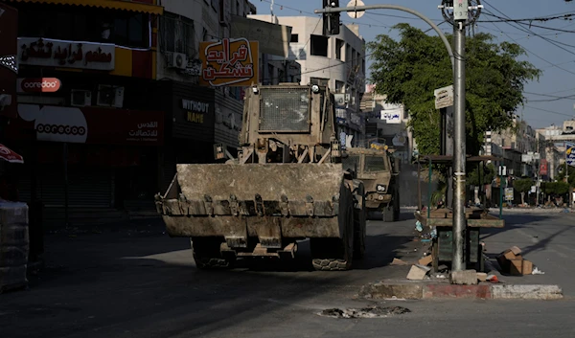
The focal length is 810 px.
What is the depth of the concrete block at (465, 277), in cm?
1156.2
